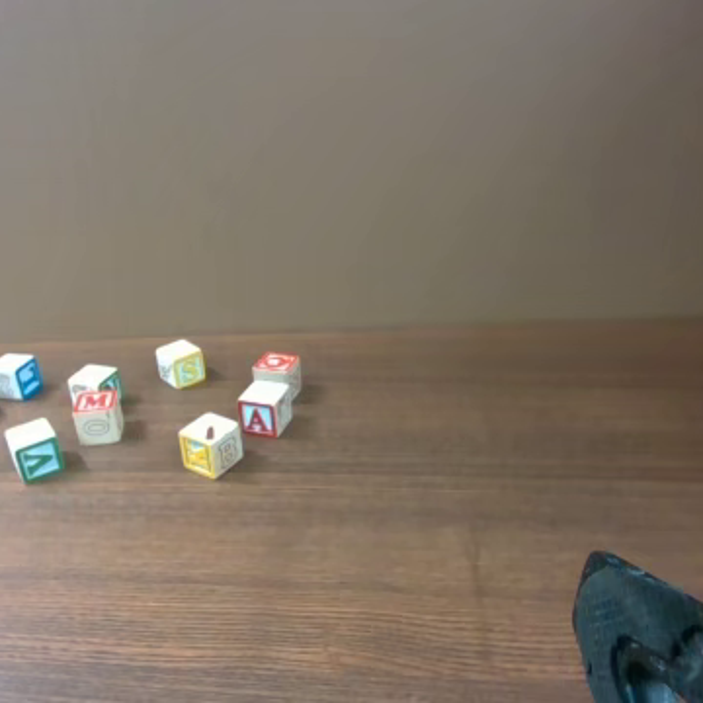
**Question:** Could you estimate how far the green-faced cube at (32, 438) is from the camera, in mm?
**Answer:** 433 mm

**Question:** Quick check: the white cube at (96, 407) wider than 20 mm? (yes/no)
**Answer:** yes

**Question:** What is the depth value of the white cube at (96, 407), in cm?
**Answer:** 46.6 cm

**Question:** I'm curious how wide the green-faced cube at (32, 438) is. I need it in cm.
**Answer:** 3.1 cm

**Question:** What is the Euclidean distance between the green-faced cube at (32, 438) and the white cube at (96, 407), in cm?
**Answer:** 5.2 cm

